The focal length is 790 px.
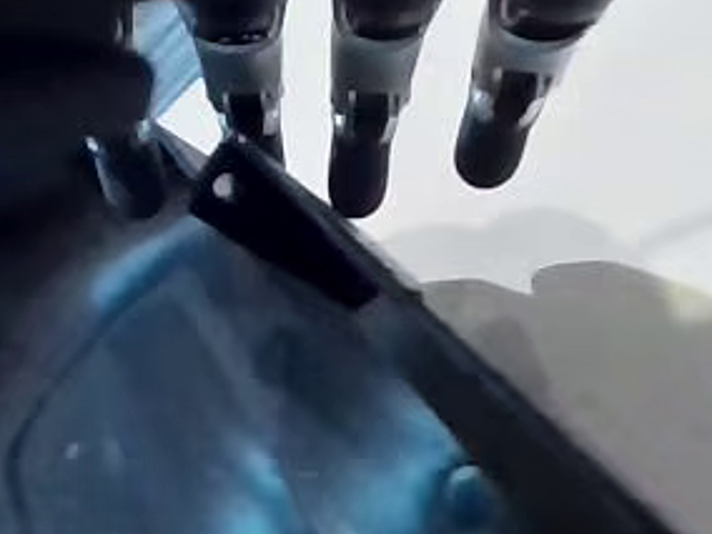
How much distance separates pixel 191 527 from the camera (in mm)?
145

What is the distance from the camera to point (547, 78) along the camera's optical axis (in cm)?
13.0

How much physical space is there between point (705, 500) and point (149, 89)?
12.6 cm

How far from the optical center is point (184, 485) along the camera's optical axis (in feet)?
0.489

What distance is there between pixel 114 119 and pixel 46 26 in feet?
0.041

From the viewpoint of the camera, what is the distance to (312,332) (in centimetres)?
14.6

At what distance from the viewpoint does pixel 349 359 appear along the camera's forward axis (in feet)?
0.467

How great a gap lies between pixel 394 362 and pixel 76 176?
0.079 m

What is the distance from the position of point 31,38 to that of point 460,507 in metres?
0.097

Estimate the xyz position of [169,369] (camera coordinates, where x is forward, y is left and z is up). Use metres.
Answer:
(0.174, 0.042, -0.023)

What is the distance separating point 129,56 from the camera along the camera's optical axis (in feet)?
0.230

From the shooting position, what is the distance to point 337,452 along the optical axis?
0.138 meters

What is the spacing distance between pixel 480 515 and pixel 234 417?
0.048m

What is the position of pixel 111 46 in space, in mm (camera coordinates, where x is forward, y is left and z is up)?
(66, 21, 19)

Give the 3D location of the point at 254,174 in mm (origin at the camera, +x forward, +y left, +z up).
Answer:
(144, 18, 17)

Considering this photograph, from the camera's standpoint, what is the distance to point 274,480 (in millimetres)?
140

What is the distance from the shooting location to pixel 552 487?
4.88 inches
